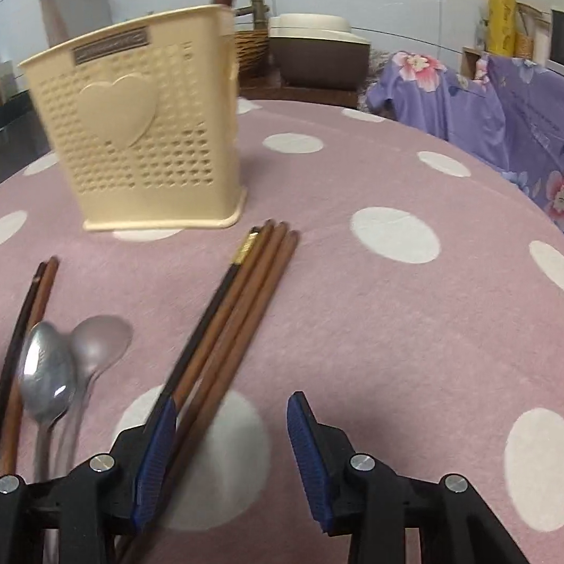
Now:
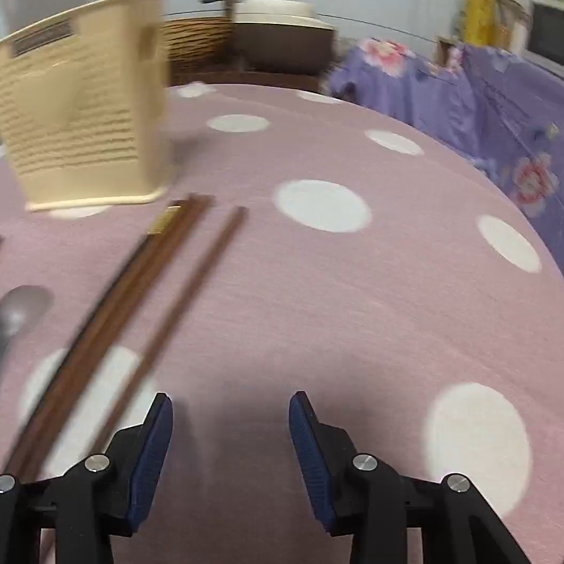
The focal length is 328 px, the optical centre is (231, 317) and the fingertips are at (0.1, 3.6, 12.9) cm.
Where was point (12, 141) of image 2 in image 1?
[70, 156]
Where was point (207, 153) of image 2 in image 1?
[269, 175]
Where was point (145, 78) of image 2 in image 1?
[223, 95]
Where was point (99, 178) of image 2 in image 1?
[171, 199]
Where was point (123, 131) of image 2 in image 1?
[199, 151]
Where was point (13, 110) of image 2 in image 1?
[72, 123]
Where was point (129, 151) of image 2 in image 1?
[204, 173]
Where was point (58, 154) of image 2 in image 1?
[124, 173]
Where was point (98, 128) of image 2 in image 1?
[171, 147]
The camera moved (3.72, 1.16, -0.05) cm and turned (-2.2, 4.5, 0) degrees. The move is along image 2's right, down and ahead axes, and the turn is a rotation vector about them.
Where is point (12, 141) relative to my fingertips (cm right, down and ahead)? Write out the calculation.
Same point in image 1: (70, 156)
Lens distortion: too large to triangulate
Depth ≈ 18.5 cm
Right of the camera ≈ -17.1 cm
Down from the camera ≈ -13.7 cm
From the fingertips = (right, down, depth) - fingertips = (-17.1, -13.7, 18.5) - (0.1, 3.6, 12.9) = (-17.2, -17.3, 5.6) cm
Would the fingertips close on that exact spot? no
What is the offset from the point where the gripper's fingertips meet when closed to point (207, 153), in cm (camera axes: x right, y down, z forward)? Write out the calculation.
Same point in image 1: (269, 175)
Lens distortion: too large to triangulate
Depth ≈ 28.0 cm
Right of the camera ≈ -2.3 cm
Down from the camera ≈ -15.5 cm
From the fingertips = (right, down, depth) - fingertips = (-2.3, -15.5, 28.0) - (0.1, 3.6, 12.9) = (-2.4, -19.1, 15.1) cm
Would the fingertips close on that exact spot? no
